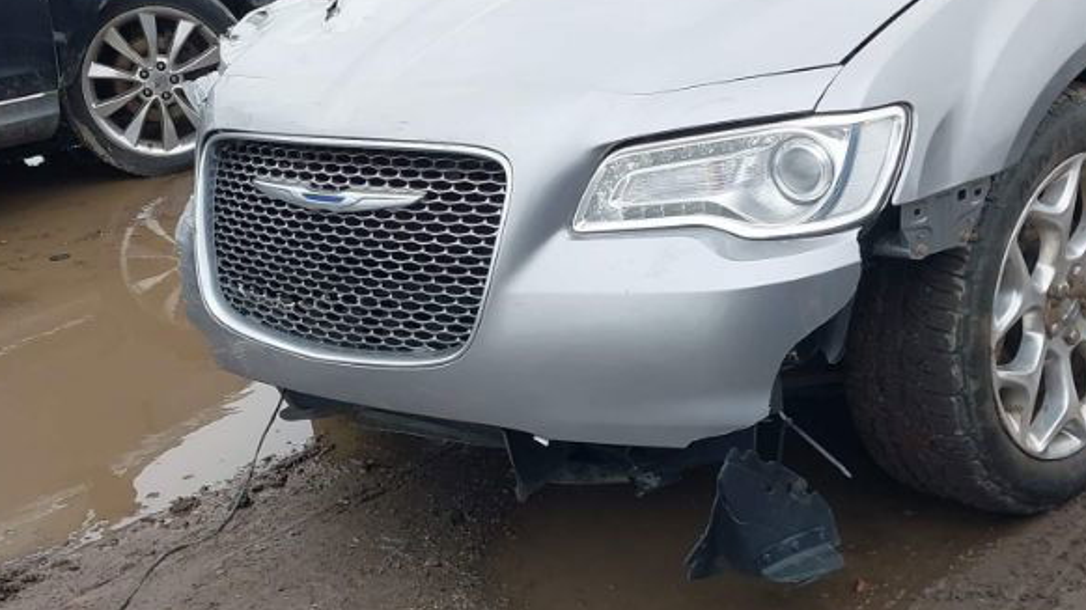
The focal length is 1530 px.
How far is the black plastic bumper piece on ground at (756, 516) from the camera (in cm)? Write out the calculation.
Edges: (687, 559), (843, 559)
Physical size ≈ 27.0 cm
Apparent size = 843 - 687 = 156 px
Distance from the camera = focal length * physical size / apparent size = 1530 * 27.0 / 156 = 264.8 cm
